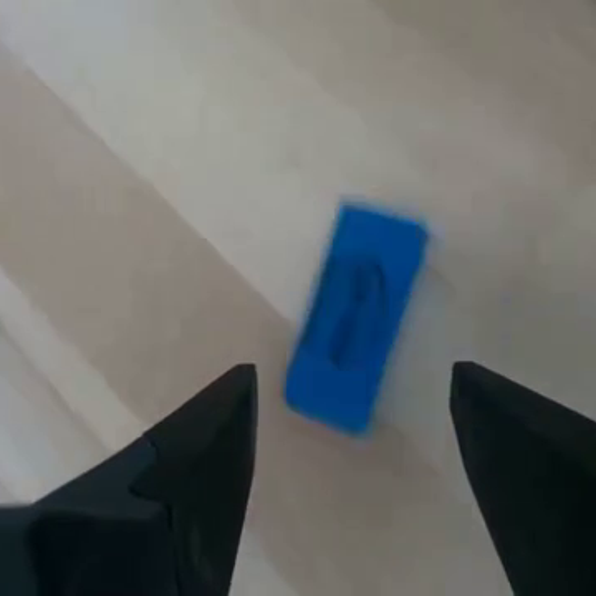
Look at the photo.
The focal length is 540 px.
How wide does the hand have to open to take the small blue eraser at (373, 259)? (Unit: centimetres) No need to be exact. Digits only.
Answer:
2
